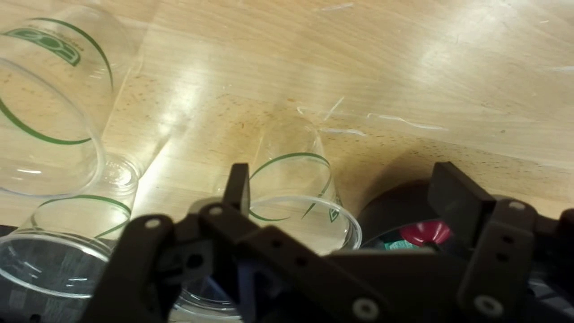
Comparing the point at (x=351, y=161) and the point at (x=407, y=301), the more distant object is the point at (x=351, y=161).
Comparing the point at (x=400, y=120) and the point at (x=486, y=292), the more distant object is the point at (x=400, y=120).
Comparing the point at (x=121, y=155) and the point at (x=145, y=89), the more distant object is the point at (x=121, y=155).
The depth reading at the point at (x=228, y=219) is 10.9 cm.
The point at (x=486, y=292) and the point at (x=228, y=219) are 7.4 cm apart.
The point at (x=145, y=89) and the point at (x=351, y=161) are 18.5 cm apart.
